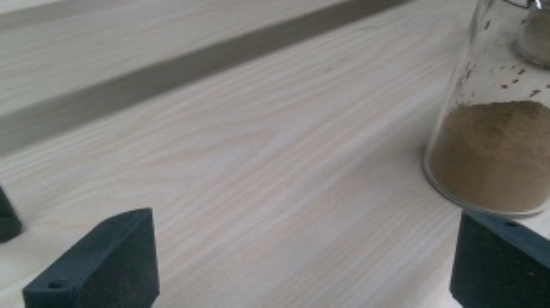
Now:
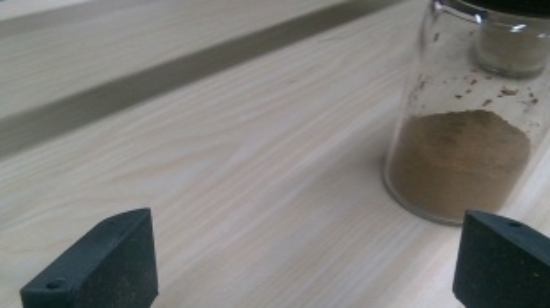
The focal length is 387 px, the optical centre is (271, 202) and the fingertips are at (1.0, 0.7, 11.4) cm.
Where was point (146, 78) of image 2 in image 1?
[183, 64]
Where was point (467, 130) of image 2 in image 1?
[513, 120]
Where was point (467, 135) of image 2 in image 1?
[513, 125]
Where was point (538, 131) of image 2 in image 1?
out of view
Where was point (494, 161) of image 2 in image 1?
[542, 152]
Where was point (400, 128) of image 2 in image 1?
[444, 116]
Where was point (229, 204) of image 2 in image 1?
[270, 188]
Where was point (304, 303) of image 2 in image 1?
[344, 287]
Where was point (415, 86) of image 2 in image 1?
[462, 74]
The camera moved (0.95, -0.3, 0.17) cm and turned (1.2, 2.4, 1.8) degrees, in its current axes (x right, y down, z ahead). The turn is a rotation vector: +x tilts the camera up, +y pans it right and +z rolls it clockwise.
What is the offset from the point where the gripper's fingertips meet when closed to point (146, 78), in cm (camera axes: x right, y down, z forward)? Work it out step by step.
Same point in image 1: (183, 64)
Lens distortion: small
With the camera's turn undone = (183, 64) rotated by (-1.2, -2.4, -1.8) degrees = (162, 75)
Parallax in x = 162 - 146 = 16 px
Pixels from centre = 162 - 271 = -109 px
Depth = (focal length * move right - pixels from centre * move ahead) / parallax = (387 * 0.95 - (-109) * 0.17) / 16 = (367.65 - (-18.53)) / 16 = 386.18 / 16 = 24.1 cm
Right of the camera = (x - centre x) * depth / focal length = (146 - 271) * 24.1 / 387 = -7.8 cm
Down from the camera = (y - centre y) * depth / focal length = (78 - 202) * 24.1 / 387 = -7.7 cm
From the fingertips = (right, down, depth) - fingertips = (-7.8, -7.7, 24.1) - (1.0, 0.7, 11.4) = (-8.8, -8.4, 12.7) cm
If I closed now, would that point be between the fingertips? no
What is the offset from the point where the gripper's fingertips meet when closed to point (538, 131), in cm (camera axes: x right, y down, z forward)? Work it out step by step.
Same point in image 1: out of view, so can't triangulate
Depth ~ 12.7 cm
Right of the camera = (x - centre x) * depth / focal length = (538 - 271) * 12.7 / 387 = 8.8 cm
Down from the camera = (y - centre y) * depth / focal length = (131 - 202) * 12.7 / 387 = -2.3 cm
From the fingertips = (right, down, depth) - fingertips = (8.8, -2.3, 12.7) - (1.0, 0.7, 11.4) = (7.8, -3.0, 1.3) cm
If I closed now, would that point be between the fingertips? no
